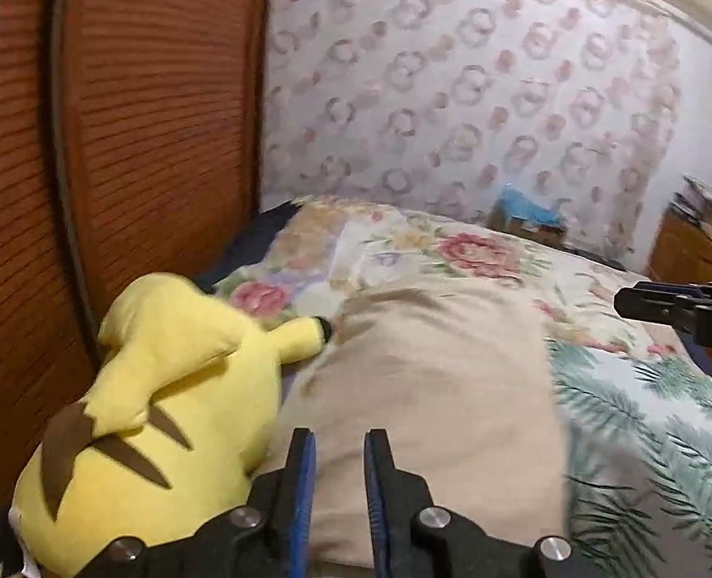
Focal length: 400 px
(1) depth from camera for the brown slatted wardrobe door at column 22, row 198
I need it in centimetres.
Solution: About 38.6 cm
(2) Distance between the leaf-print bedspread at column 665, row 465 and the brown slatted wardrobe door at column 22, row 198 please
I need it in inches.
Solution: About 29.4 in
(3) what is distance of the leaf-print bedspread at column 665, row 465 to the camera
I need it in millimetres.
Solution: About 207 mm
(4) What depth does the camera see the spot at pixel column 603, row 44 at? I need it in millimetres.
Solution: About 1390 mm
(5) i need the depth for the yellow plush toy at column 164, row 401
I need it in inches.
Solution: About 13.0 in
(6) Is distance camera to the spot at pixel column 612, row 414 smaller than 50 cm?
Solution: Yes
